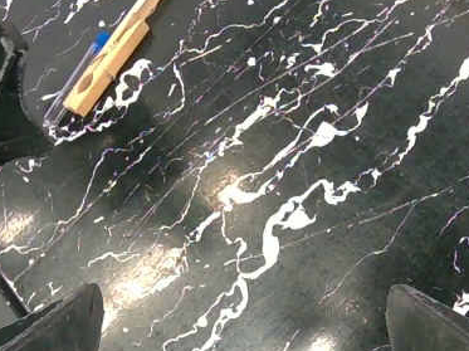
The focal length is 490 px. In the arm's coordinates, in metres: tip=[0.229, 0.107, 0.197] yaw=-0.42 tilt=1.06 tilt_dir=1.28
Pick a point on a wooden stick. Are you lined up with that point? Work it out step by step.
Wooden stick: at (99, 74)
Spot straight below the gripper: (310, 309)
Offset right in the image ≈ -0.157 m
Offset up in the image ≈ 0.181 m
Image right, in the arm's axes = (cos(yaw), sin(yaw)) = (cos(-0.42), sin(-0.42)) = (0.913, -0.408)
Image up, in the arm's axes = (-sin(yaw), cos(yaw)) = (0.408, 0.913)
Move = offset right × image right + offset up × image up = -0.157 × (0.913, -0.408) + 0.181 × (0.408, 0.913) = (-0.069, 0.229) m
Target = tip + move = (0.229, 0.107) + (-0.069, 0.229) = (0.160, 0.336) m
Length of the move = √((-0.069)² + 0.229²) = 0.239 m
Lined up (within 0.02 m)? 0.239 ≥ 0.02, so no
